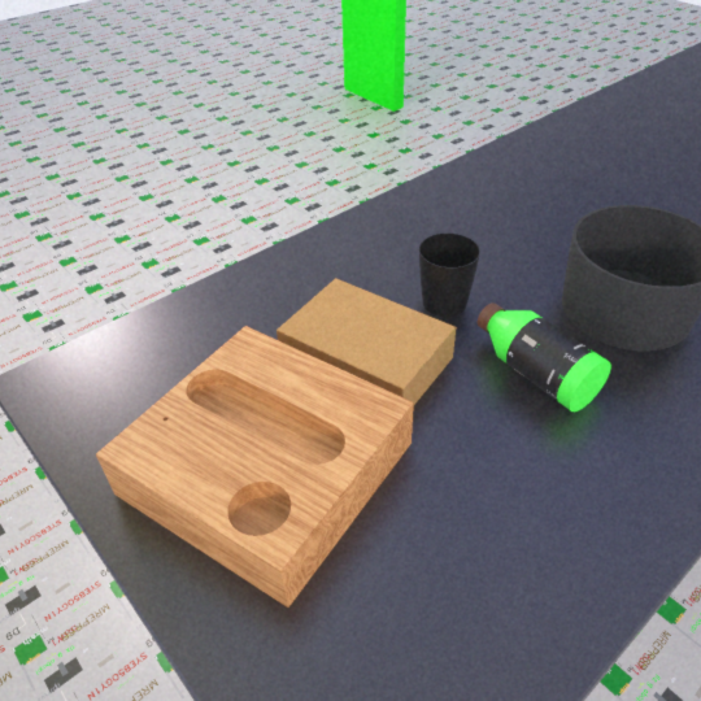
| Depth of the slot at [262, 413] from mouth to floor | 2.0 centimetres |
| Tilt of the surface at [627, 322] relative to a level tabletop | 86 deg |
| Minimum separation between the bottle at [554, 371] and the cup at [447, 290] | 3.8 centimetres |
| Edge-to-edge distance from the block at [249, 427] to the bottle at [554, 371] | 13.2 centimetres |
